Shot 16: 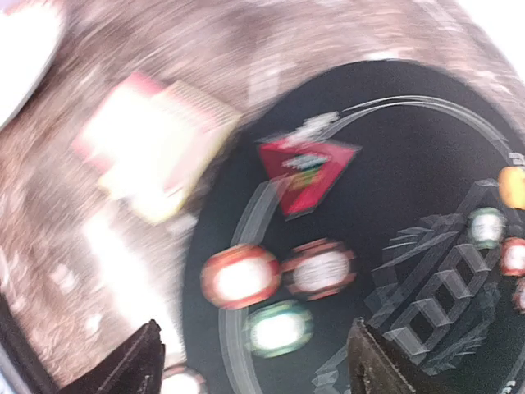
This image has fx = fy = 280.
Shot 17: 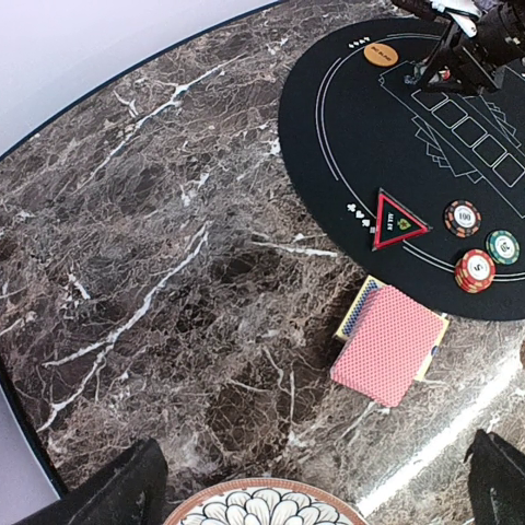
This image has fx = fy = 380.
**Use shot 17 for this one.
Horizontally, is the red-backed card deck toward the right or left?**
Right

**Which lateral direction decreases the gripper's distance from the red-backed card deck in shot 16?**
Left

